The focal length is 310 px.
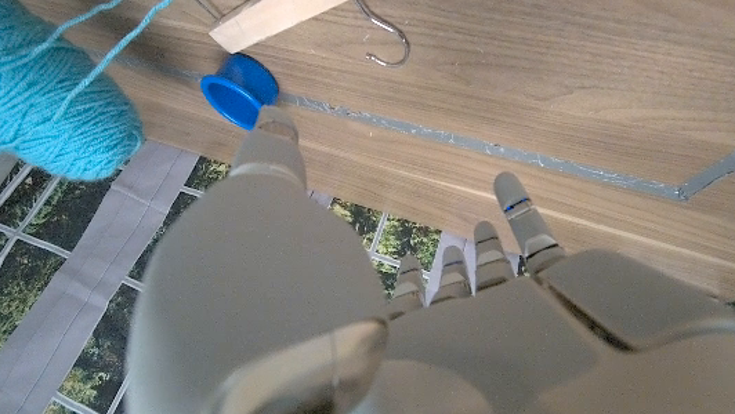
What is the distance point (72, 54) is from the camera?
1.002 ft

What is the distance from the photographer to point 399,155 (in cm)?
41.9

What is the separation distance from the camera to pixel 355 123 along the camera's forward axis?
0.395m

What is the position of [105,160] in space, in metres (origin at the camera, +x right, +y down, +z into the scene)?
(-0.262, -0.042, 0.328)

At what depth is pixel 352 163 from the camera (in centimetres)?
49.0

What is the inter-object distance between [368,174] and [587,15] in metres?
0.340

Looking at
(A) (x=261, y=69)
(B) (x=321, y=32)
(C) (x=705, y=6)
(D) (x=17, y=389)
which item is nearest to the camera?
(C) (x=705, y=6)

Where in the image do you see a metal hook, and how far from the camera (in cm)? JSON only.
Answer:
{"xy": [406, 46], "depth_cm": 27.0}

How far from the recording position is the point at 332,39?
0.297 meters

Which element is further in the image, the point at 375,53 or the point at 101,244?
the point at 101,244

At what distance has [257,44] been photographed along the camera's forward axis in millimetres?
343

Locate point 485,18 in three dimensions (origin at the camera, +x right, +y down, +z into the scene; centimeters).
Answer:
(8.7, -12.6, 22.6)

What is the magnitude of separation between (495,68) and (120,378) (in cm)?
72.9

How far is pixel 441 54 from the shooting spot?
10.43 inches

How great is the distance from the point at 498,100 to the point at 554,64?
54mm

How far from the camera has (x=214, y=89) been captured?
0.372m

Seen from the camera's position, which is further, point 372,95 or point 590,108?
point 372,95

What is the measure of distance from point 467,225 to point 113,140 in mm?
478
